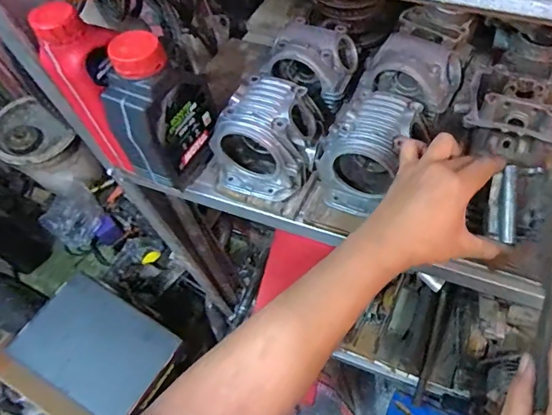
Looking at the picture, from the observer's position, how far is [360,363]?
104.1 centimetres

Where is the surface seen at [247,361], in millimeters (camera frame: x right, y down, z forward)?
(-20, 125, 401)

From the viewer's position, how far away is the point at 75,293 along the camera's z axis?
122.1cm

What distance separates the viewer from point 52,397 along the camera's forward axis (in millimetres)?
1197

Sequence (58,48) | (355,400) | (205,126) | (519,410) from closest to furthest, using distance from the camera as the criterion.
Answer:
(519,410)
(58,48)
(205,126)
(355,400)

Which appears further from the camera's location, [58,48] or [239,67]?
[239,67]

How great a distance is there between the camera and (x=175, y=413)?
0.39m

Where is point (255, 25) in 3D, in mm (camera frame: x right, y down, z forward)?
(-31, -321, 829)

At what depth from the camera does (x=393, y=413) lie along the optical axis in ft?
3.26

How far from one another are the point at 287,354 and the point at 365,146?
9.54 inches

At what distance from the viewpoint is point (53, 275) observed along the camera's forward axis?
1903 millimetres

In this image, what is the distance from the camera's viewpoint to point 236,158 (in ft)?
2.15

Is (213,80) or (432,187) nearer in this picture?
(432,187)

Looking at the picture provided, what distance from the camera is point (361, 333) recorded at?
1.07m

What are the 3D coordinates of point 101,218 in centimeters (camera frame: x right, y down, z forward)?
(-61.9, 3.5, 188.1)

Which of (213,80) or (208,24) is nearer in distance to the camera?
(213,80)

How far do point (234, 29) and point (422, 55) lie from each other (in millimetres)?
538

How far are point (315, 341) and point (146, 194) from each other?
0.44 metres

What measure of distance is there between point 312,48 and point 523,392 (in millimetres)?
487

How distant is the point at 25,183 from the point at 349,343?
1.68 m

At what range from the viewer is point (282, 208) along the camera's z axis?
61.2 centimetres

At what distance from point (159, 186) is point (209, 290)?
1.421 feet

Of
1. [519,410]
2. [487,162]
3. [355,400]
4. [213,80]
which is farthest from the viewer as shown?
[355,400]
